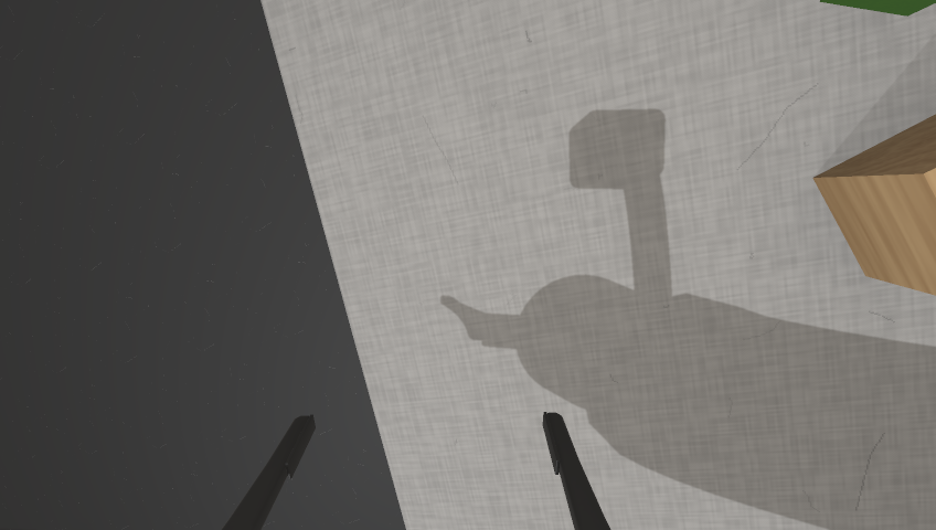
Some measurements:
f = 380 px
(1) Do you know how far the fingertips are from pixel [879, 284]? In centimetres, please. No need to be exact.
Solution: My estimate: 20 centimetres.
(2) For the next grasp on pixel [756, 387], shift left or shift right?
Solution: Right, judging by the image.
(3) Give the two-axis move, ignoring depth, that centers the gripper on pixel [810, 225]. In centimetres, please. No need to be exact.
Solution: Move 16 centimetres to the right and 3 centimetres up to align with pixel [810, 225].
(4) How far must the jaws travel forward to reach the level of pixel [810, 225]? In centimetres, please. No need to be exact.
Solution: 8 centimetres ahead.
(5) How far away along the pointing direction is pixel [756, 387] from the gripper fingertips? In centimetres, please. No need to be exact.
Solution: Roughly 7 centimetres ahead of the tips.
